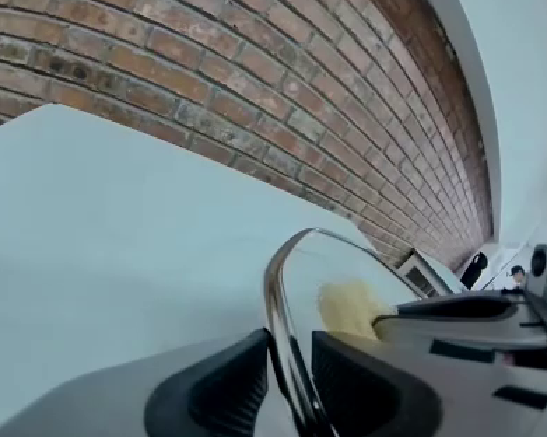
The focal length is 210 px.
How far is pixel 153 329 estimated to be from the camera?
12.7 cm

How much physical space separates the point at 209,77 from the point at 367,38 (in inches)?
16.86

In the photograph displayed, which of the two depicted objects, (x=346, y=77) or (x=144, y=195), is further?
(x=346, y=77)

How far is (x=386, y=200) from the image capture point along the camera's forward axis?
0.87 meters

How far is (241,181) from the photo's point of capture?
1.428 ft

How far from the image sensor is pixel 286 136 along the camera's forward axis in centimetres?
56.6

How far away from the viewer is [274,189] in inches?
20.14

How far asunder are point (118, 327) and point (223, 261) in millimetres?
121

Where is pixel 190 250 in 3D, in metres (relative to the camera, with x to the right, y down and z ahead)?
(-0.085, 0.032, 0.209)

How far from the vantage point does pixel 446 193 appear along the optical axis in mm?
1005

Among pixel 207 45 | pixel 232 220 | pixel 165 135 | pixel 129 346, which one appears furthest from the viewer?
pixel 165 135

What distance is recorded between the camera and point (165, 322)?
136 mm

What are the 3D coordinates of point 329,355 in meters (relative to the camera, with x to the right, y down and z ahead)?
(0.023, 0.059, 0.078)

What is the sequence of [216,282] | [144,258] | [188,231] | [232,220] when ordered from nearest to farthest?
1. [144,258]
2. [216,282]
3. [188,231]
4. [232,220]

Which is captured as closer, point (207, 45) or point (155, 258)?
point (155, 258)

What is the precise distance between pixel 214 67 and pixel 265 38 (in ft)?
0.43

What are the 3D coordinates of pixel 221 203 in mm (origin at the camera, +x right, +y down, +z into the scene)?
(-79, -23, 319)

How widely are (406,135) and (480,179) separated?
3.255 feet

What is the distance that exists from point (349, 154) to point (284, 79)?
32.2 centimetres

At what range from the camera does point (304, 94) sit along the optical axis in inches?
19.98

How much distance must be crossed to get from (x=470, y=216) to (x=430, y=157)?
1.12m

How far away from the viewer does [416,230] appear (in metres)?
1.13
